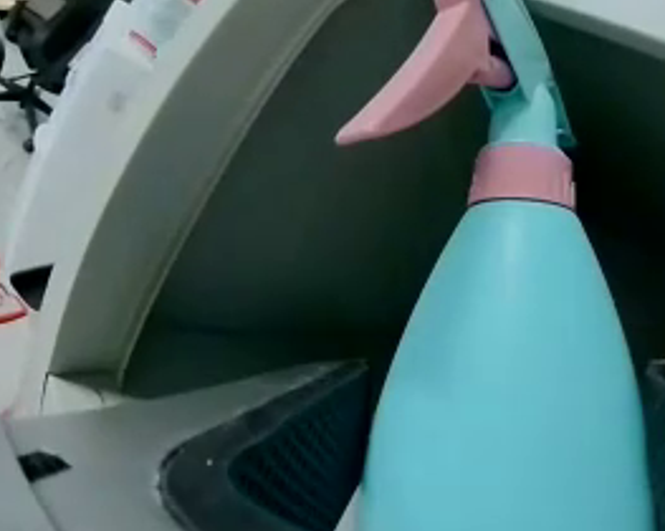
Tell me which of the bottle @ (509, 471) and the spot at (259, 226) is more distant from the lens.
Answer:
spot at (259, 226)
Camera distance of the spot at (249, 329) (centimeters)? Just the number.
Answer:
16.9
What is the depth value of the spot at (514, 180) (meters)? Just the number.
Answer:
0.085
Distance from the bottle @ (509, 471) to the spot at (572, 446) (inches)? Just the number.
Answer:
0.5
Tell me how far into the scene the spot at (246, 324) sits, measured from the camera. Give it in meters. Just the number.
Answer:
0.166
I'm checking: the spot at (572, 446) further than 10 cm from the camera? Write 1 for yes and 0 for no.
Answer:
0
